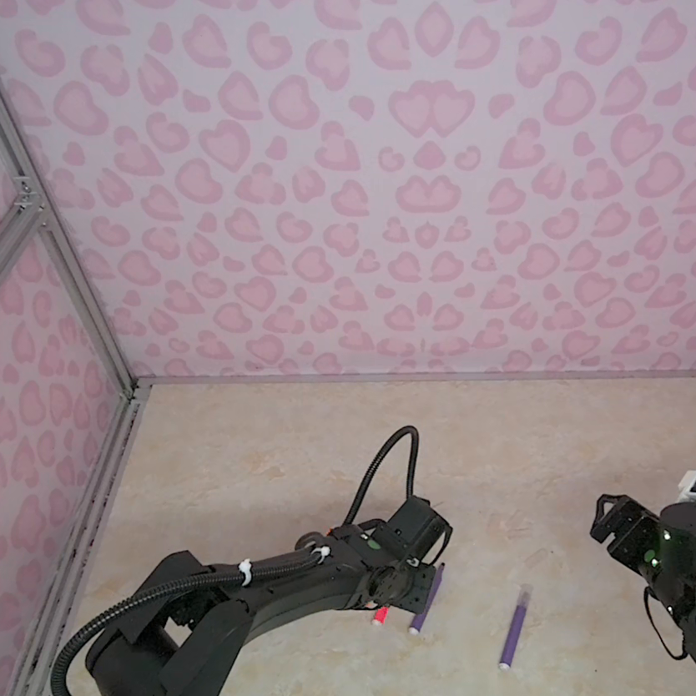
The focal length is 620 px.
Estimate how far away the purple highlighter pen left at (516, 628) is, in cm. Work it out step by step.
Opposite edges: (502, 670), (529, 587)
Real size ≈ 13.3 cm
Apparent size = √((529 - 502)² + (670 - 587)²) = 87 px
Distance from the camera = focal length · real size / apparent size = 620 · 13.3 / 87 = 94.8 cm
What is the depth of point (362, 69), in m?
0.848
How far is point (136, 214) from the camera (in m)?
0.994
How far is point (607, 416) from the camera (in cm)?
118.0
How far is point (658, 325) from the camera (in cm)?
117.6
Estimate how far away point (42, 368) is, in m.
1.004
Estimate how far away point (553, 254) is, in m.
1.066
